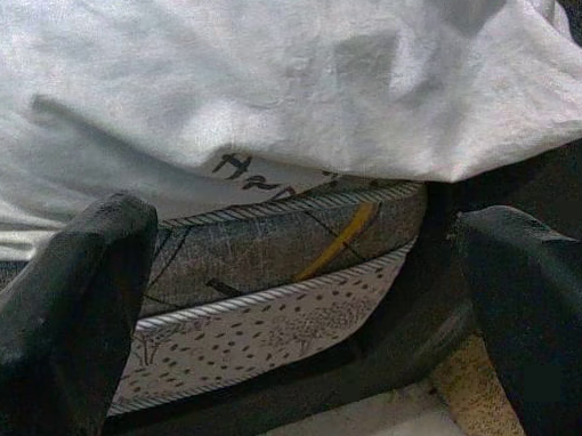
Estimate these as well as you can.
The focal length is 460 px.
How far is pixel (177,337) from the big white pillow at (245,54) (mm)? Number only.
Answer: 209
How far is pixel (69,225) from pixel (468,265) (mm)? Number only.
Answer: 80
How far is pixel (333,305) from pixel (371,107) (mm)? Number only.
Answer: 212
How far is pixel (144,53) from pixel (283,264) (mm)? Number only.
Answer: 169
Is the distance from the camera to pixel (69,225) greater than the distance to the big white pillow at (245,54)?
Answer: no
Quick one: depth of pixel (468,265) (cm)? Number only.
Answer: 10.2
